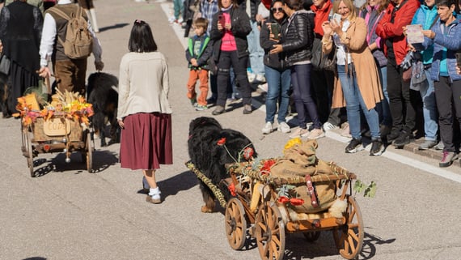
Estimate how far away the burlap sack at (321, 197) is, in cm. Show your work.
Edge pixels: (288, 206), (334, 201)
True size ≈ 39.1 cm
Apparent size = √((334 - 288)² + (206 - 201)²) = 46 px
Focal length ≈ 880 px
Depth = focal length · true size / apparent size = 880 · 39.1 / 46 = 748.0 cm
